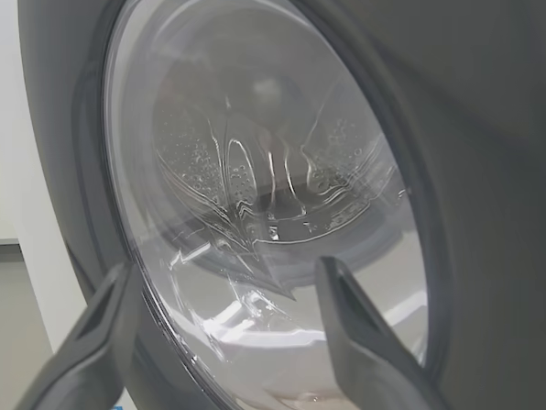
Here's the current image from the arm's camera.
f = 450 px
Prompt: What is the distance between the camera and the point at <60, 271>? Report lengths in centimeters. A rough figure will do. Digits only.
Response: 44

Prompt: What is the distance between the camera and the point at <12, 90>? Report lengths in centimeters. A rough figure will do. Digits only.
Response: 37

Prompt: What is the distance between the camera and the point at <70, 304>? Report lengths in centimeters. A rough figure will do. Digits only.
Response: 46

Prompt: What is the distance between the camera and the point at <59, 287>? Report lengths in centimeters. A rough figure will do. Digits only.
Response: 45

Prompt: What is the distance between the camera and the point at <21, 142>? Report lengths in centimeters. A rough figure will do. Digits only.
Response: 39

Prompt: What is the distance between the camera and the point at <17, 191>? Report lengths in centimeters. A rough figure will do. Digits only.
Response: 40

